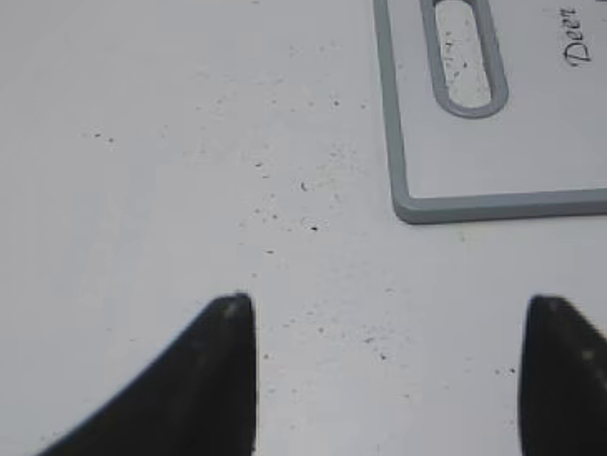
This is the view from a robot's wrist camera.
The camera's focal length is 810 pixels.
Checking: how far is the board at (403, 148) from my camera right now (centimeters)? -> The distance between the lens and the board at (403, 148) is 40.3 cm.
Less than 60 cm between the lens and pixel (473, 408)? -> yes
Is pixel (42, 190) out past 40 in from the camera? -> no
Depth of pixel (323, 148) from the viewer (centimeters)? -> From the lens, pixel (323, 148) is about 41.2 cm away.
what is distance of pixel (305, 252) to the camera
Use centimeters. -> From the viewpoint of this photo, pixel (305, 252) is 38.1 cm away.
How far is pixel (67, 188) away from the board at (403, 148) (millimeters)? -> The real-world distance between pixel (67, 188) and the board at (403, 148) is approximately 165 mm.
